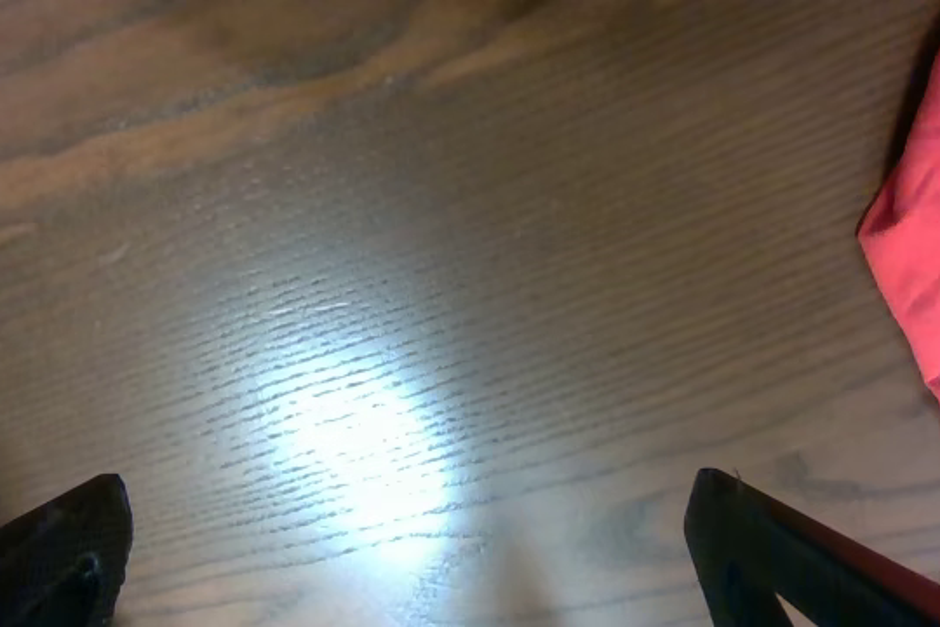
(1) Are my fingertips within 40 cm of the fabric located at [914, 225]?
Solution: Yes.
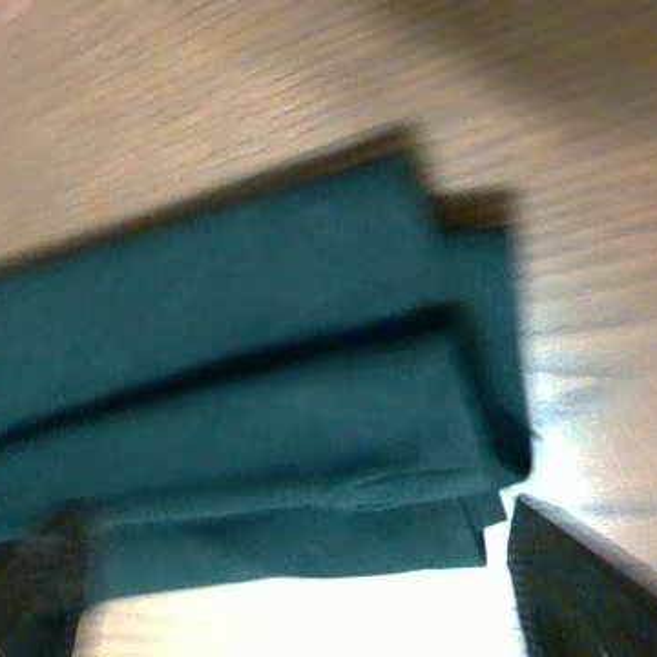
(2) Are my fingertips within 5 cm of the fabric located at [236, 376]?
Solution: No.
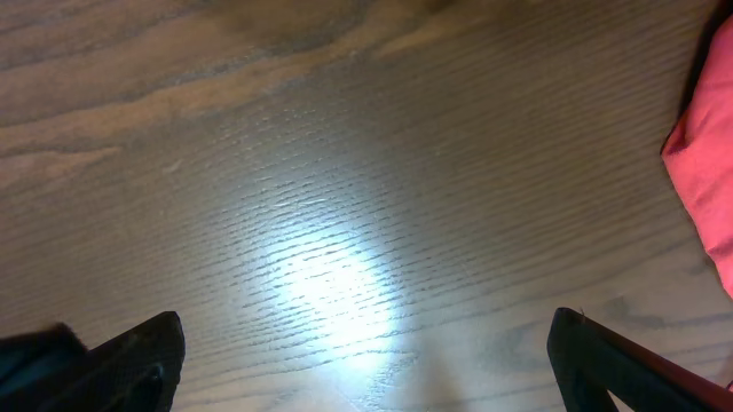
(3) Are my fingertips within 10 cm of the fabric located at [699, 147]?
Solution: No.
